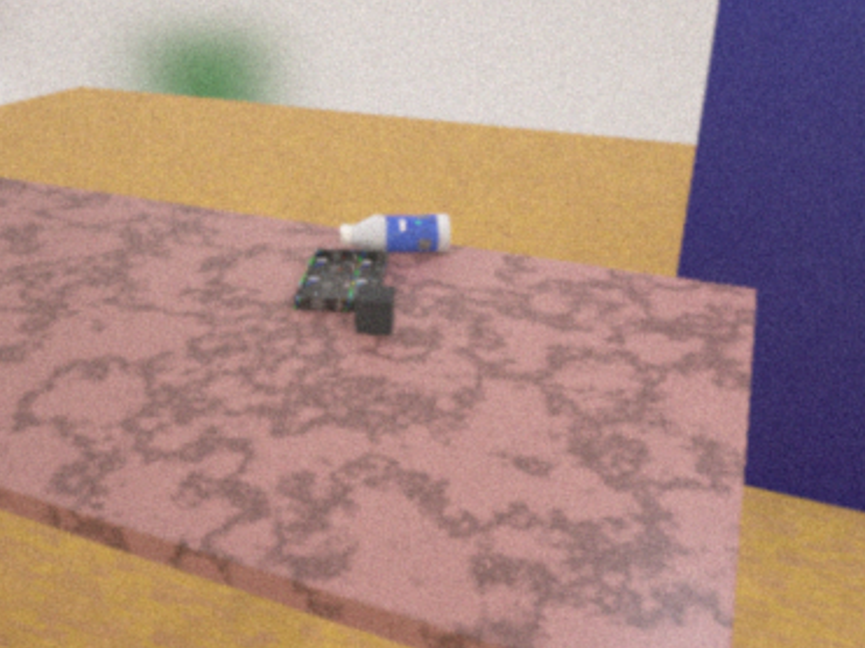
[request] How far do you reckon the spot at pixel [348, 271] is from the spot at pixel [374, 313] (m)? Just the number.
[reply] 0.191
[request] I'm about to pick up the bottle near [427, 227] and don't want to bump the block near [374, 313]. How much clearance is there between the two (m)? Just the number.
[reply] 0.196
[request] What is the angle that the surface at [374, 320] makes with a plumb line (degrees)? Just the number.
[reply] 0
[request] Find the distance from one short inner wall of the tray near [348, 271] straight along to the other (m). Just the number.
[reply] 0.162
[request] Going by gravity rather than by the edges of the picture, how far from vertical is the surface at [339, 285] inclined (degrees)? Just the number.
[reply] 85
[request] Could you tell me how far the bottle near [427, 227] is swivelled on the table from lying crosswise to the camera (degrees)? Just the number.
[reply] 8
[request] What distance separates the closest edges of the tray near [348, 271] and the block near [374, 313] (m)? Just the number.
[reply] 0.016
